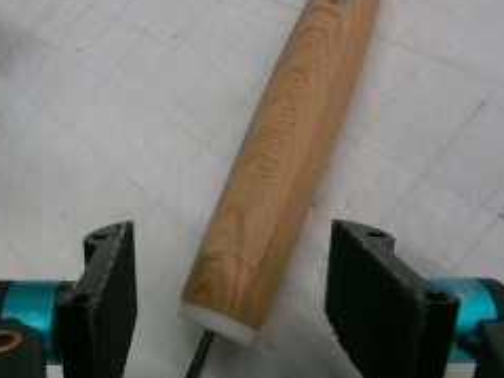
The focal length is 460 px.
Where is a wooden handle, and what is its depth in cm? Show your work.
Location: (252, 233)
Edge pixels: (245, 138), (323, 170)
Apparent size = √((323 - 245)² + (170 - 138)²) = 84 px
Physical size ≈ 2.2 cm
Distance from the camera = focal length · physical size / apparent size = 460 · 2.2 / 84 = 12.0 cm
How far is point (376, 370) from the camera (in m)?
0.076
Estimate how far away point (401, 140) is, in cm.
12.0
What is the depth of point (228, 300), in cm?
10.7
